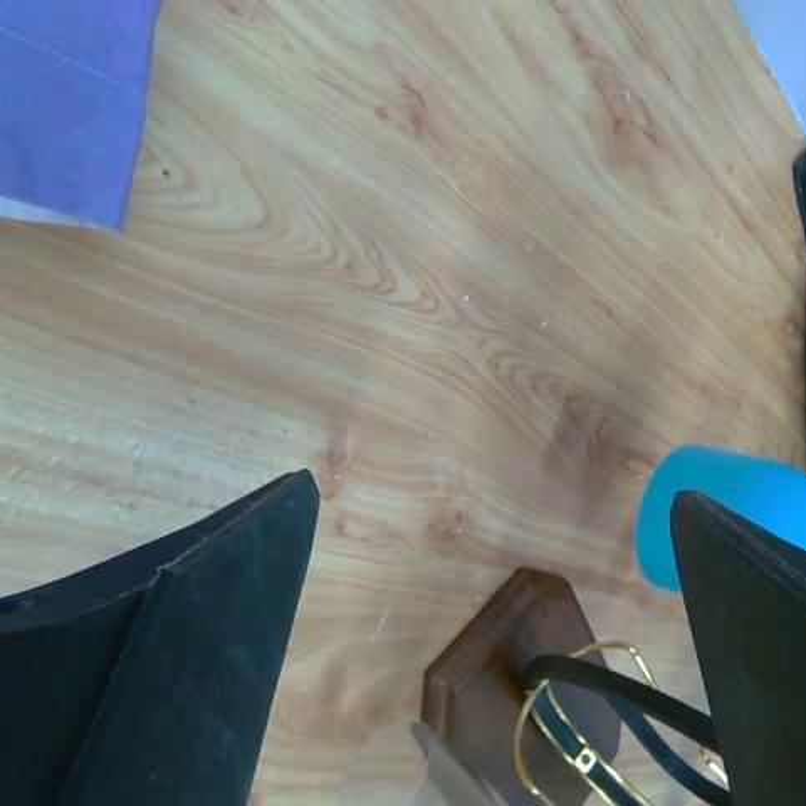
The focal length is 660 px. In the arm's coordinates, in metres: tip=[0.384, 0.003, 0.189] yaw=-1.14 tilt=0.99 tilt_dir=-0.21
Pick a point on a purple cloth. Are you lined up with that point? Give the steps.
Purple cloth: pixel (47, 76)
Spot straight below the gripper: (215, 404)
Offset right in the image: about -0.060 m
Offset up in the image: about 0.110 m
Image right, in the arm's axes = (cos(yaw), sin(yaw)) = (cos(-1.14), sin(-1.14)) = (0.418, -0.909)
Image up, in the arm's axes = (-sin(yaw), cos(yaw)) = (0.909, 0.418)
Move = offset right * image right + offset up * image up = -0.060 * (0.418, -0.909) + 0.110 * (0.909, 0.418) = (0.075, 0.101) m
Goal = tip + move = (0.384, 0.003) + (0.075, 0.101) = (0.459, 0.104) m
Distance to move = sqrt(0.075^2 + 0.101^2) = 0.126 m
Lined up (within 0.02 m)? 0.126 >= 0.02, so no
